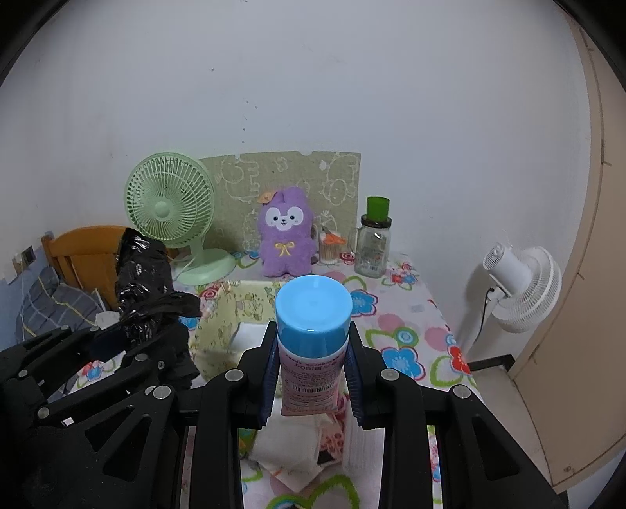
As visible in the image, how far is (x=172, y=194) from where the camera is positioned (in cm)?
39.9

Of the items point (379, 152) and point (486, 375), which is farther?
point (486, 375)

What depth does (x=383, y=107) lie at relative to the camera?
493 mm

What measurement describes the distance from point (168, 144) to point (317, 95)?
1.425 feet

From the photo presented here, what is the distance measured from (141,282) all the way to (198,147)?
584 millimetres

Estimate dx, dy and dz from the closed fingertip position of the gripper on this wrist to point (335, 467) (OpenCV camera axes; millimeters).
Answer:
(28, 200, 83)

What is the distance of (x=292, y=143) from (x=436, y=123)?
39.7 cm

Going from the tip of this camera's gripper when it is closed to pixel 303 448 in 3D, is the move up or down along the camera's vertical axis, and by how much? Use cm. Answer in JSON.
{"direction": "down", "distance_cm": 16.0}

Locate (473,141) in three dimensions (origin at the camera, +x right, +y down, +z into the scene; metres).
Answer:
(0.470, -0.365, 0.510)

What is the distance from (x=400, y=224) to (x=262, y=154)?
0.43 metres

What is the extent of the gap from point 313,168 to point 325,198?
8.8 cm

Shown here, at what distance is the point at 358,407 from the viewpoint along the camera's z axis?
69 millimetres

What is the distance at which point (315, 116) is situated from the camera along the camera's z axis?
0.52 m

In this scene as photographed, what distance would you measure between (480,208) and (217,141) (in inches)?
31.61

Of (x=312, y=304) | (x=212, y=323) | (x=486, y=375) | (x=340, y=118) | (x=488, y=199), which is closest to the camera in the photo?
(x=312, y=304)

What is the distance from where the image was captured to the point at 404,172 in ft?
1.90

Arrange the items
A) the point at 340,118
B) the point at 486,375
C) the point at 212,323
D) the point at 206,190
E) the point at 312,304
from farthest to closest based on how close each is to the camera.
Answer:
the point at 486,375
the point at 340,118
the point at 206,190
the point at 212,323
the point at 312,304

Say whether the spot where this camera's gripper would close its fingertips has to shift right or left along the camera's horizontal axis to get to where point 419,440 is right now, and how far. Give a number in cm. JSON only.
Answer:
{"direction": "right", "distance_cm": 2.6}

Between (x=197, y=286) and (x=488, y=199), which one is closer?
(x=197, y=286)

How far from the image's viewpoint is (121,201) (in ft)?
2.00

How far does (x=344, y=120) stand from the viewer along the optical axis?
20.43 inches

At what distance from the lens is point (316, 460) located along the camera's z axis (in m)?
0.21

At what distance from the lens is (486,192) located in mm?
579

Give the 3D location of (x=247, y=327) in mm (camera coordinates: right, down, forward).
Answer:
(-113, 106, 412)

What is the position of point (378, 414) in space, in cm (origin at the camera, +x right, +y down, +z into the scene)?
(2.0, 4.4, 6.1)

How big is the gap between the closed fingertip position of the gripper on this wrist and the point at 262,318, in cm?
30.0

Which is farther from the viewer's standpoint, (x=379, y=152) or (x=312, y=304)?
(x=379, y=152)
